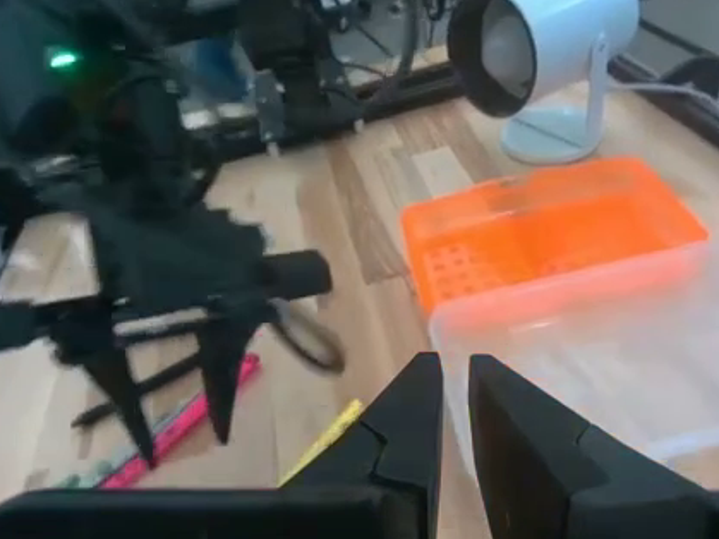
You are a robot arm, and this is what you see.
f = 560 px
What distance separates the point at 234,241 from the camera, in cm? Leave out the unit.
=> 26.3
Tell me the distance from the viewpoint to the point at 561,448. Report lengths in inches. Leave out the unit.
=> 2.6
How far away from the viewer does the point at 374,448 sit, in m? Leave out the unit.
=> 0.067
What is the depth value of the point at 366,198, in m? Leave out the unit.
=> 0.570
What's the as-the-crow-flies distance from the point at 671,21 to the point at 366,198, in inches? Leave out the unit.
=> 116.6
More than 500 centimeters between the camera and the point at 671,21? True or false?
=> false
